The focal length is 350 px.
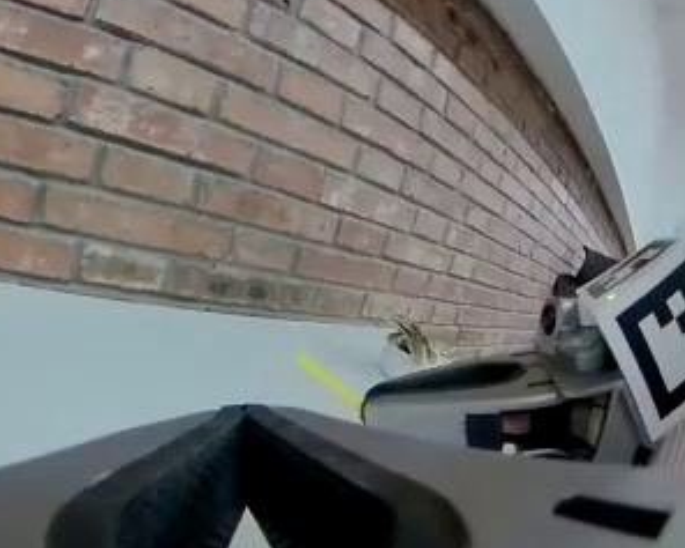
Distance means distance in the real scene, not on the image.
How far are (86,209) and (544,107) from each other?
3.800 ft

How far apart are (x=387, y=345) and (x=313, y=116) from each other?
324 mm

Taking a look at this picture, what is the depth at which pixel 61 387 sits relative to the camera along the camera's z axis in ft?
0.657

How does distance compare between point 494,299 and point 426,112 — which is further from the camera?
point 494,299

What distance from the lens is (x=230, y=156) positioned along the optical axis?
0.399 metres

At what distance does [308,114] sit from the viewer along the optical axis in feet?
1.489

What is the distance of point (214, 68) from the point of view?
0.347 meters

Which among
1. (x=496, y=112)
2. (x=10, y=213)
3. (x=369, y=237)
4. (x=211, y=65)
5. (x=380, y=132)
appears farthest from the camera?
(x=496, y=112)

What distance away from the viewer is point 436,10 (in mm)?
555

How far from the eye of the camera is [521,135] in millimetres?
879

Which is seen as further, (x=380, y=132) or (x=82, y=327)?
(x=380, y=132)

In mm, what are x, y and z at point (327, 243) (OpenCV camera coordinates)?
(-22, -46, 549)

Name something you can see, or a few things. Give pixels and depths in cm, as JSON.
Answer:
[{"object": "knife", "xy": [332, 378], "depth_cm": 41.5}]

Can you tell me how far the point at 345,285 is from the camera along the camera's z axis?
608 millimetres

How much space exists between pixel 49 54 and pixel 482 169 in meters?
0.829

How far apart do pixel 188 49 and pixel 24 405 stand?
0.391 metres

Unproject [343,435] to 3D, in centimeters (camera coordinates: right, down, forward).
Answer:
(0.2, 4.3, 9.2)

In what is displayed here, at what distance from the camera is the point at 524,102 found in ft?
2.786
